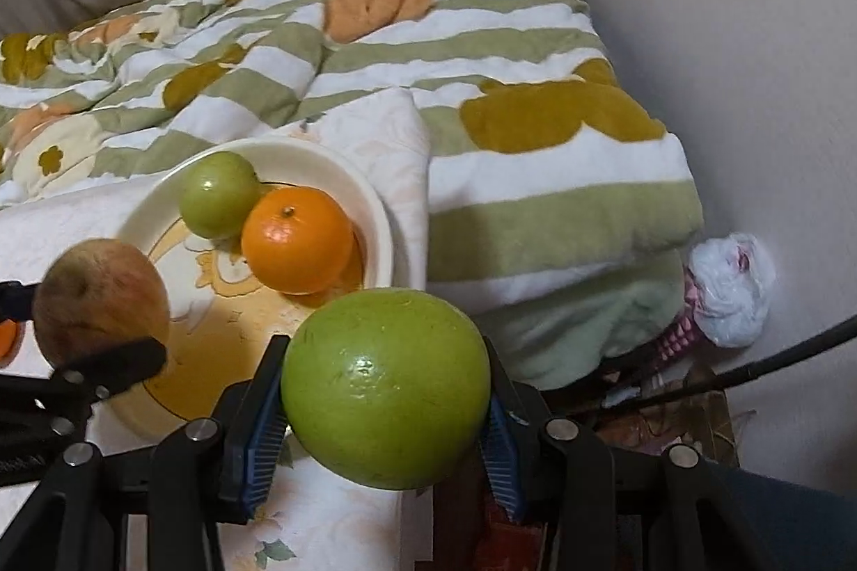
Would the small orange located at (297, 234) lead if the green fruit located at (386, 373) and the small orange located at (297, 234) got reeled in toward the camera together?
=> No
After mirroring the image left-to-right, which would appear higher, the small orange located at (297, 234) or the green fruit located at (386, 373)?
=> The small orange
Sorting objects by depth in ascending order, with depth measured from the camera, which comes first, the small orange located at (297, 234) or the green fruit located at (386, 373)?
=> The green fruit
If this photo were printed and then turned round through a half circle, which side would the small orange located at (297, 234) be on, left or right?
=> Right
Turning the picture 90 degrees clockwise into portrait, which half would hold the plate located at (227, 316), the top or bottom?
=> Top
